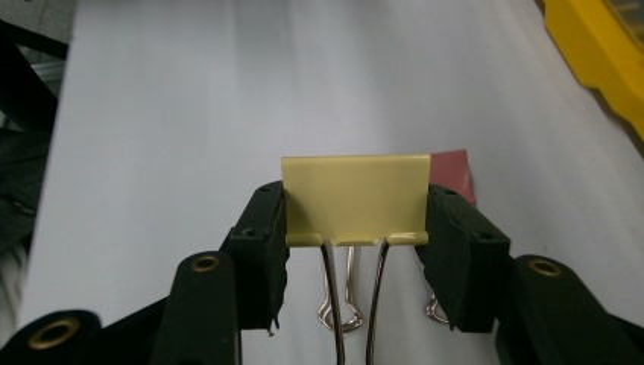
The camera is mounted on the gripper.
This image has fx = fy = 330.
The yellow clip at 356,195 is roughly 22 mm across.
